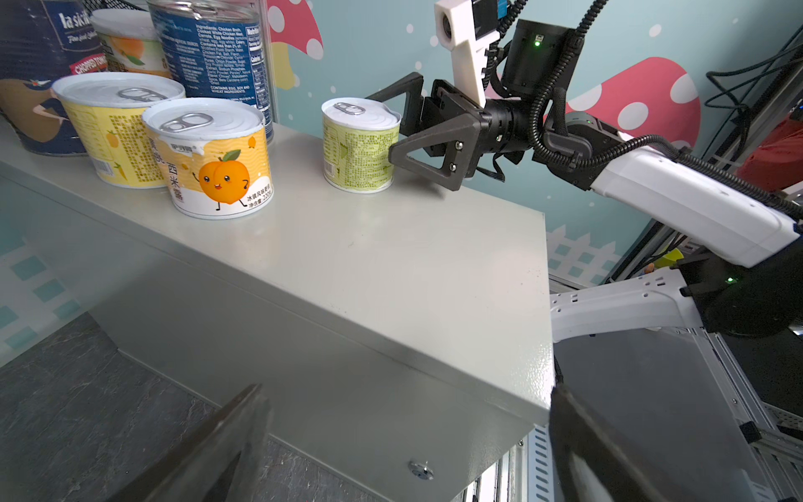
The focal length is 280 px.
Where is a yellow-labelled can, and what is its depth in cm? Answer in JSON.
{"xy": [104, 100], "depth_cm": 19.8}
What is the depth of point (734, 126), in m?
0.499
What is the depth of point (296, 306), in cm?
18.5
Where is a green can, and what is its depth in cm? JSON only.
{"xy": [361, 124], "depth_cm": 24.1}
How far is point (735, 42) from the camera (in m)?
0.453
